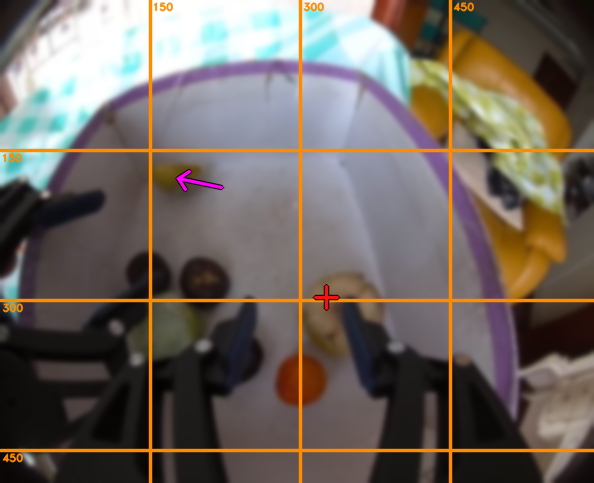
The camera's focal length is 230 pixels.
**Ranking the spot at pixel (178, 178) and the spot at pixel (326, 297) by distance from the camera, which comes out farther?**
The spot at pixel (178, 178), it's more distant.

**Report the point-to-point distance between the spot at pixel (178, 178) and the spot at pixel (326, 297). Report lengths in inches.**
They're about 6.6 inches apart.

